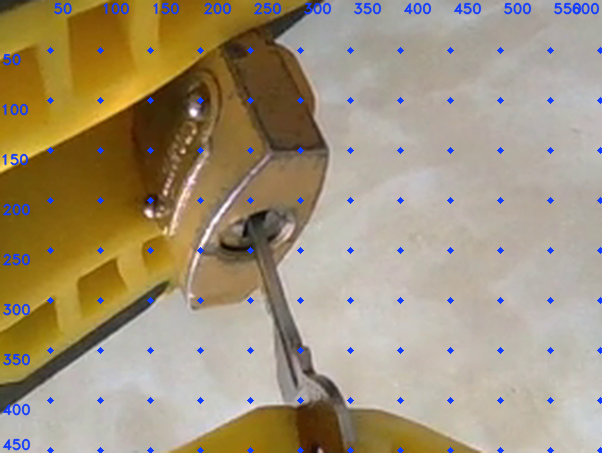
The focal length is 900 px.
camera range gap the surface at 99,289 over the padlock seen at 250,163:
2.7 centimeters.
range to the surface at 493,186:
14.2 centimeters.
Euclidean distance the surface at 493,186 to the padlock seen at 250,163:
6.1 centimeters.
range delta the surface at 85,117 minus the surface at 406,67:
-6.9 centimeters.
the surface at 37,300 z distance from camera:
10.9 centimeters.
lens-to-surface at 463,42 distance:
15.4 centimeters.
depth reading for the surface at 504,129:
14.4 centimeters.
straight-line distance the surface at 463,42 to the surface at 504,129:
2.0 centimeters.
